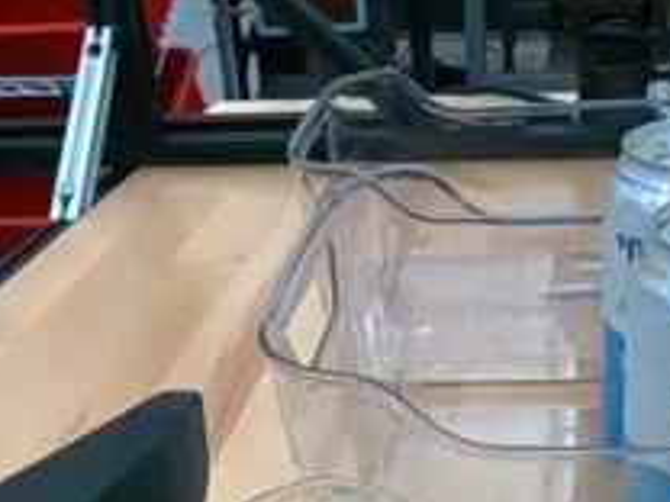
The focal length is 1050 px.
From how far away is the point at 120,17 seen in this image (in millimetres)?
788

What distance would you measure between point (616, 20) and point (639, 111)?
6.8 cm

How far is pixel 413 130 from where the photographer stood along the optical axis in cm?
75.9

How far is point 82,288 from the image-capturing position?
1.968 ft

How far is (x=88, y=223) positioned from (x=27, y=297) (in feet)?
0.37

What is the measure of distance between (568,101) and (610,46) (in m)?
0.06

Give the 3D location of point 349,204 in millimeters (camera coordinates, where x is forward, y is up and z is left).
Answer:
(400, 18, -6)

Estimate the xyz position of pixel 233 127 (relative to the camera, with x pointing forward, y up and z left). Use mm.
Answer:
(829, 97, 78)

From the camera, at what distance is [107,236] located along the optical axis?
67.3cm

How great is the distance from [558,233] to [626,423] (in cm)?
31.2

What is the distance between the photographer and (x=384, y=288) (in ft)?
1.82

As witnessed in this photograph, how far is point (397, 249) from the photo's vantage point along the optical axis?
60.2 cm

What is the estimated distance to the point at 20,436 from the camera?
0.46 metres

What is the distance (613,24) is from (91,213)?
37.8cm

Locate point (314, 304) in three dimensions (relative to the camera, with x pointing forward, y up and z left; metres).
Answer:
(0.528, -0.027, 0.009)

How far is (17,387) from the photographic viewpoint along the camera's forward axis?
49.8 cm

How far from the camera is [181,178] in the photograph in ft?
2.51

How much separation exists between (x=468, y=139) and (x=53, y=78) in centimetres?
134.0
